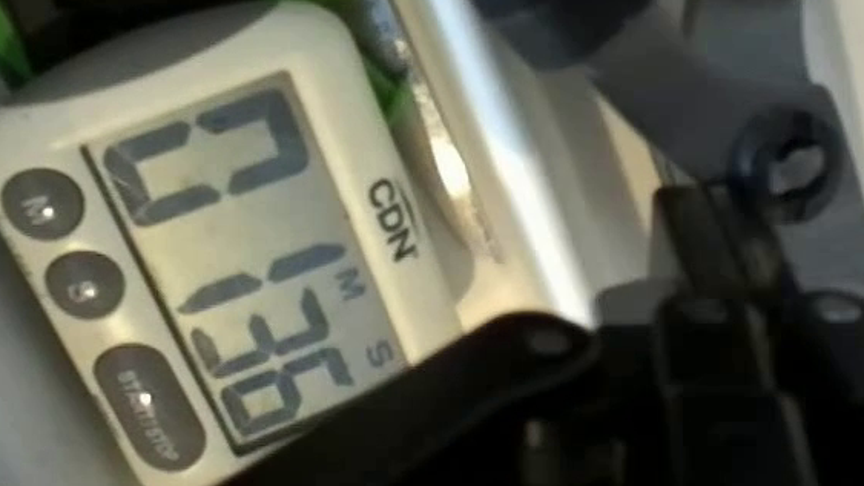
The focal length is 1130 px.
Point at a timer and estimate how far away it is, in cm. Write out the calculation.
Position in the image: (183, 167)
Endpoints: (51, 322), (388, 136)
Size in the image = sqrt((388 - 51)^2 + (322 - 136)^2) = 385 px
Real size: about 6.2 cm
Depth = focal length * real size / size in the image = 1130 * 6.2 / 385 = 18.2 cm
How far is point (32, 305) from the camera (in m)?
0.188
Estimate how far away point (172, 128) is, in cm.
17.5
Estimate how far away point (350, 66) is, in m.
0.182
